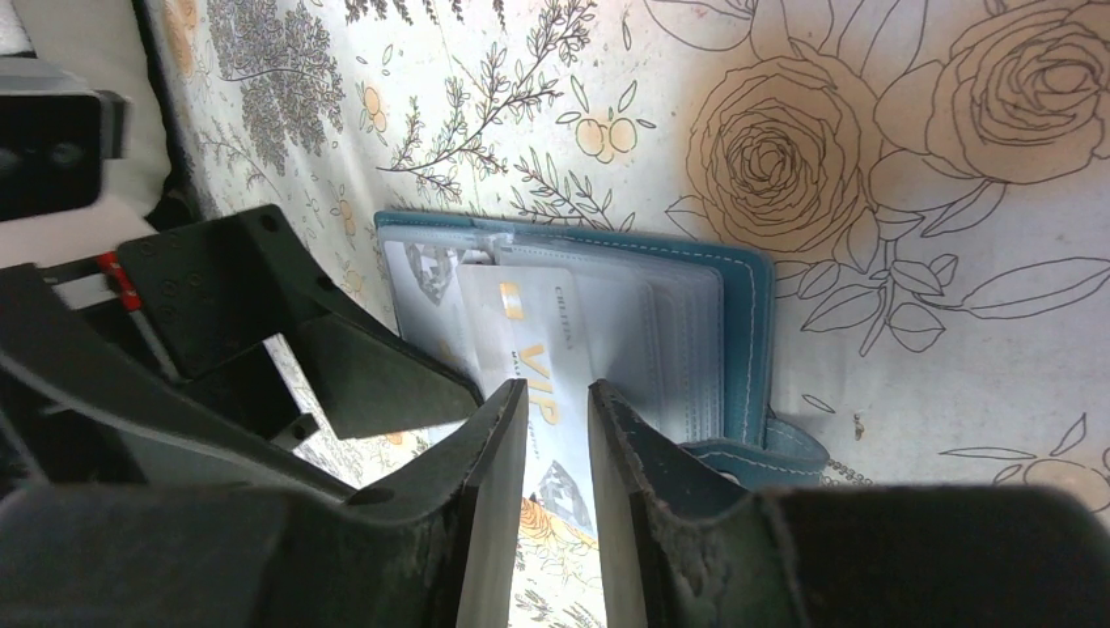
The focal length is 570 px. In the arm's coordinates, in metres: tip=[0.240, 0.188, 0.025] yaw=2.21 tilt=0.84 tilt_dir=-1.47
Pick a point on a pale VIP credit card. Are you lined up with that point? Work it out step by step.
Pale VIP credit card: pixel (519, 300)
Going straight down, the gripper lands at: (581, 375)
Error right in the image ≈ -0.024 m
Error up in the image ≈ 0.015 m
Image right, in the arm's axes = (cos(yaw), sin(yaw)) = (cos(2.21), sin(2.21)) = (-0.597, 0.803)
Image up, in the arm's axes = (-sin(yaw), cos(yaw)) = (-0.803, -0.597)
Move = error right · image right + error up · image up = -0.024 · (-0.597, 0.803) + 0.015 · (-0.803, -0.597) = (0.002, -0.028) m
Target = tip + move = (0.240, 0.188) + (0.002, -0.028) = (0.242, 0.160) m
Length of the move = √(0.002² + (-0.028)²) = 0.028 m
Lined up (within 0.02 m)? 0.028 ≥ 0.02, so no
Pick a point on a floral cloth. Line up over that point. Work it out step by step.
Floral cloth: pixel (865, 136)
Going straight down, the gripper lands at: (581, 375)
Error right in the image ≈ 0.054 m
Error up in the image ≈ 0.068 m
Image right, in the arm's axes = (cos(yaw), sin(yaw)) = (cos(2.21), sin(2.21)) = (-0.597, 0.803)
Image up, in the arm's axes = (-sin(yaw), cos(yaw)) = (-0.803, -0.597)
Move = error right · image right + error up · image up = 0.054 · (-0.597, 0.803) + 0.068 · (-0.803, -0.597) = (-0.087, 0.003) m
Target = tip + move = (0.240, 0.188) + (-0.087, 0.003) = (0.153, 0.191) m
Length of the move = √((-0.087)² + 0.003²) = 0.087 m
Lined up before moving (within 0.02 m)? 0.087 ≥ 0.02, so no
